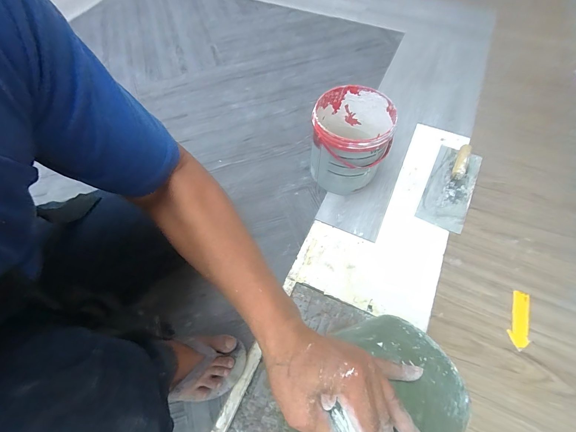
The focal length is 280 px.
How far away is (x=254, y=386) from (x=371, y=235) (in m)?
0.40

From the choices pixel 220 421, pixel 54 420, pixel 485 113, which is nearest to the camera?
pixel 54 420

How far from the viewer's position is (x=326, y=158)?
635mm

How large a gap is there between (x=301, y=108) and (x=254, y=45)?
0.38 meters

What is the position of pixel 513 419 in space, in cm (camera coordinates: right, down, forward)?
(38.6, 35.0, 48.7)

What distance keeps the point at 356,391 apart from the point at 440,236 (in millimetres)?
536

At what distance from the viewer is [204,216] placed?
0.30 metres

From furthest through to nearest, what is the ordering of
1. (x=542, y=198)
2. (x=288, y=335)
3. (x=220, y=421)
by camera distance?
(x=542, y=198) > (x=220, y=421) > (x=288, y=335)

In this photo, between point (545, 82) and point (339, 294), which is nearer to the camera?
point (339, 294)

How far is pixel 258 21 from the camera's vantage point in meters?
1.13

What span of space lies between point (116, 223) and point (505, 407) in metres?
0.74

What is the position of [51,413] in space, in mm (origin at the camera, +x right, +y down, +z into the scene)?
(-131, 109, 157)

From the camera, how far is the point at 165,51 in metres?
1.02

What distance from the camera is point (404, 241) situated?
2.175ft

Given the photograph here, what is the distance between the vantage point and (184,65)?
97.1 centimetres

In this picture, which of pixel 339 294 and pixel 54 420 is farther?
pixel 339 294

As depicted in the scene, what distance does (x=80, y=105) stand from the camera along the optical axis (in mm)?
215

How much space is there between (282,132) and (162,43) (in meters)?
0.63

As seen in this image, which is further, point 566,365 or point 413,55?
point 413,55

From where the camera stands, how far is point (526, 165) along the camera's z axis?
738 millimetres

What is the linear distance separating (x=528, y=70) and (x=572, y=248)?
65.8 centimetres

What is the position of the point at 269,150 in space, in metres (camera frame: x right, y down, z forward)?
(-0.052, -0.187, 0.809)

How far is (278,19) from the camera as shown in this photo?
112.9cm
